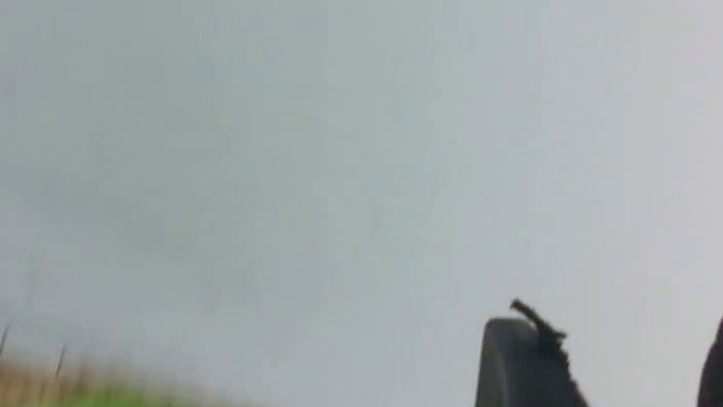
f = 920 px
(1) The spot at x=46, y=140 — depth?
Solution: 0.662 meters
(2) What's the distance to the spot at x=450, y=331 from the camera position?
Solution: 0.741 meters
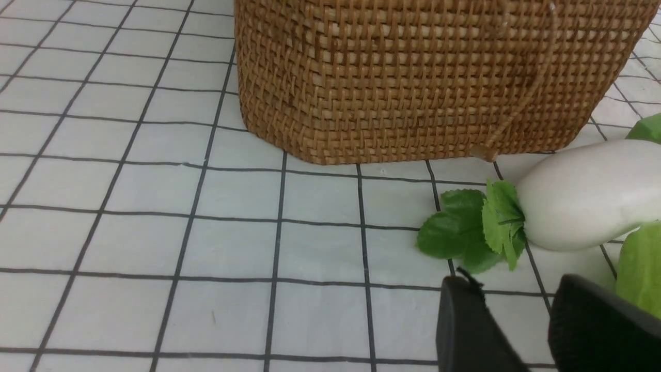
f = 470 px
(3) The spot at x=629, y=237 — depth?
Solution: 0.245 meters
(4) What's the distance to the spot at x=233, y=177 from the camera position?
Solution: 0.286 meters
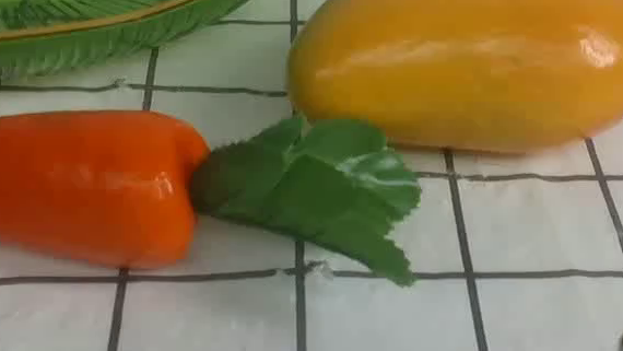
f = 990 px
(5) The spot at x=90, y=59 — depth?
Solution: 0.317 meters
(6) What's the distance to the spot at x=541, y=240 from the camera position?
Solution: 0.286 meters
